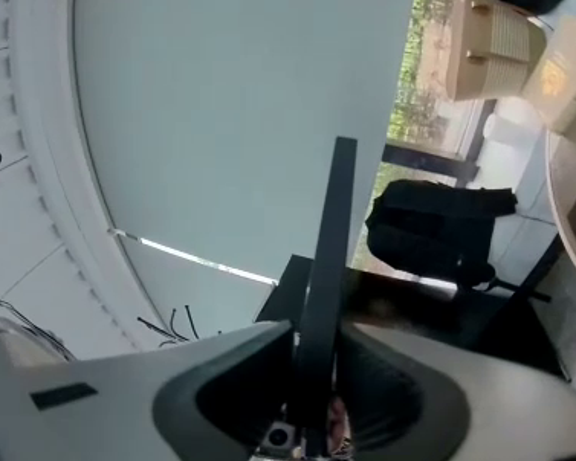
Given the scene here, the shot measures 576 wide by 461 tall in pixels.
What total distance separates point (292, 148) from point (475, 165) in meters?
0.714

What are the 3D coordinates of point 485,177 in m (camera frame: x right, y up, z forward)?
(0.696, 0.176, 0.630)

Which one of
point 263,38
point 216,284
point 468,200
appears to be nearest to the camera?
point 468,200

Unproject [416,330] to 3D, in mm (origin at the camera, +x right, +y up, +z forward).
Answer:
(369, -304, 594)

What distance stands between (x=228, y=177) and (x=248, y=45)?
54.2 centimetres

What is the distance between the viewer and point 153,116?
0.930m

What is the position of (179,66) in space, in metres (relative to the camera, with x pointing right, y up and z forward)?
(-0.456, 0.646, 0.762)

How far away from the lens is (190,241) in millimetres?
1338

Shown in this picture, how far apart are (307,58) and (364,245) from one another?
764 mm

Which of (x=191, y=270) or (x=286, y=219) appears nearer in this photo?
(x=286, y=219)

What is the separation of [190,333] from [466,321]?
2.429 metres

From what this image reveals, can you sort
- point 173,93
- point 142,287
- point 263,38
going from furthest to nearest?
point 142,287 → point 173,93 → point 263,38

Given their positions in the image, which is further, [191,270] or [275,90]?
[191,270]

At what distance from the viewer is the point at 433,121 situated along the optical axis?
776 millimetres

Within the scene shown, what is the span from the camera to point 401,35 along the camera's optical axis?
0.499 metres

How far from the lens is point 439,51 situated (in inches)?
24.77

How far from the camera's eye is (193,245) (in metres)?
1.343

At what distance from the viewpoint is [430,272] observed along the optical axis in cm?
64.2

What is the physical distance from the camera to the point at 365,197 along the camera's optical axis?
0.849 meters

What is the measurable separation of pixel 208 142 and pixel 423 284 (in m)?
1.025

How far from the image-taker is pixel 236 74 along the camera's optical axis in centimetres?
72.5

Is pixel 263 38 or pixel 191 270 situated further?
pixel 191 270

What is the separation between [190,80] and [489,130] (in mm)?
1077
